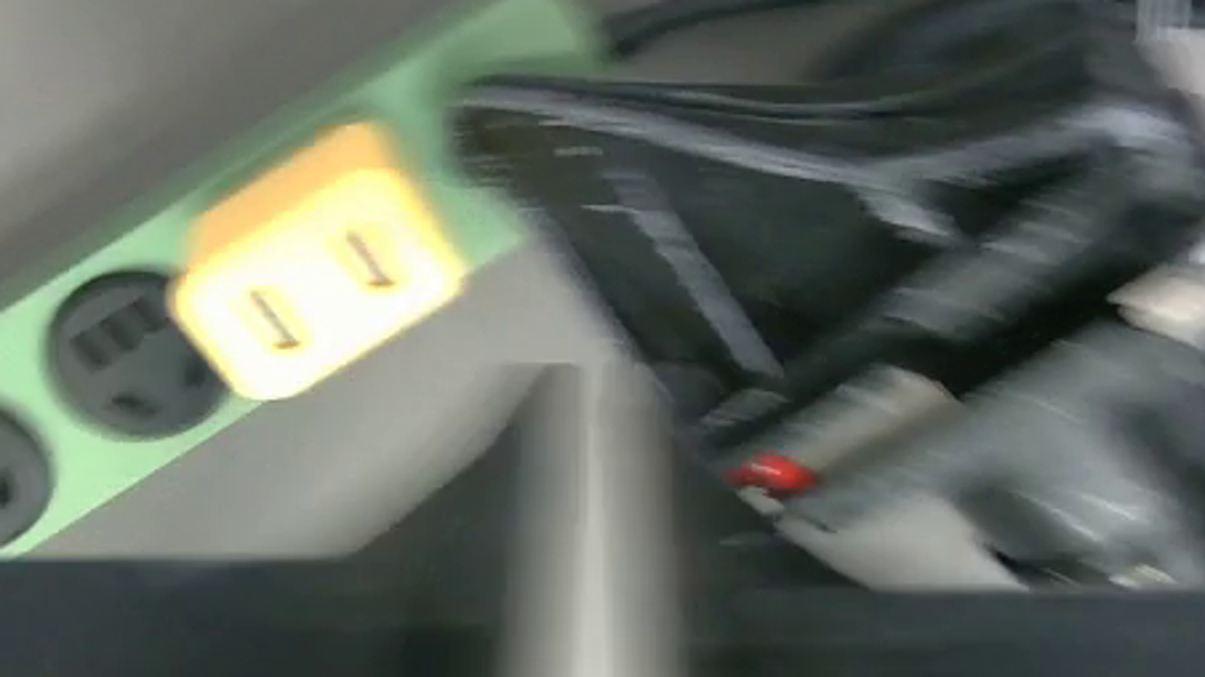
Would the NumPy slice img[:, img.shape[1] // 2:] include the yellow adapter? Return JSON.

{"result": "no"}

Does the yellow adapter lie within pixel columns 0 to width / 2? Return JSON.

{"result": "yes"}

